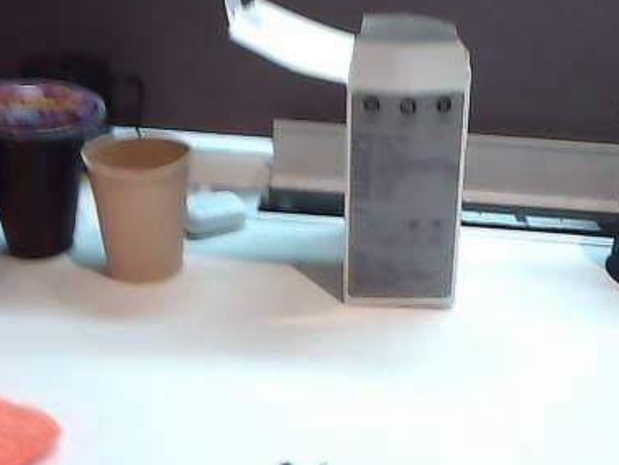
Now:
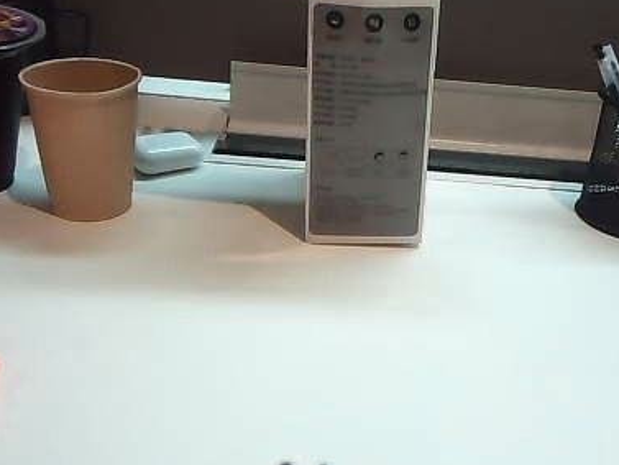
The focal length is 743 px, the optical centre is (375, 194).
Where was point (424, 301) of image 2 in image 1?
[456, 366]
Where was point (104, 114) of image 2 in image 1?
[159, 188]
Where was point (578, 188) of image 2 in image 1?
[609, 243]
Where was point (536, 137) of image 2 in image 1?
[567, 188]
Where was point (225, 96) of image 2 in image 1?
[268, 151]
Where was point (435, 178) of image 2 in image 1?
[470, 233]
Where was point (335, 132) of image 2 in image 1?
[372, 204]
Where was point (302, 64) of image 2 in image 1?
[341, 124]
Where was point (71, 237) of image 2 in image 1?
[127, 301]
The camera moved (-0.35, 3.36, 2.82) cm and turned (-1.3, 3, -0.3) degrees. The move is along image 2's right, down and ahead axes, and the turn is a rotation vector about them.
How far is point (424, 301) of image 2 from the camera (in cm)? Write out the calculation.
Same point in image 1: (456, 366)
Lens distortion: small
With the camera's turn undone = (456, 366) rotated by (1.3, -3, 0.3) degrees = (416, 348)
Parallax in y = 348 - 301 = 47 px
Pixels from centre = 348 - 194 = 154 px
Depth = (focal length × move down - pixels from centre × move ahead) / parallax = (743 × 3.36 - 154 × 2.82) / 47 = (2496.48 - 434.28) / 47 = 2062.2 / 47 = 43.9 cm
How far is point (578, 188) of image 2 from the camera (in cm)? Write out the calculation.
Same point in image 1: (609, 243)
Lens distortion: small
With the camera's turn undone = (609, 243) rotated by (1.3, -3, 0.3) degrees = (566, 227)
Parallax in y = 227 - 188 = 39 px
Pixels from centre = 227 - 194 = 33 px
Depth = (focal length × move down - pixels from centre × move ahead) / parallax = (743 × 3.36 - 33 × 2.82) / 39 = (2496.48 - 93.06) / 39 = 2403.42 / 39 = 61.6 cm
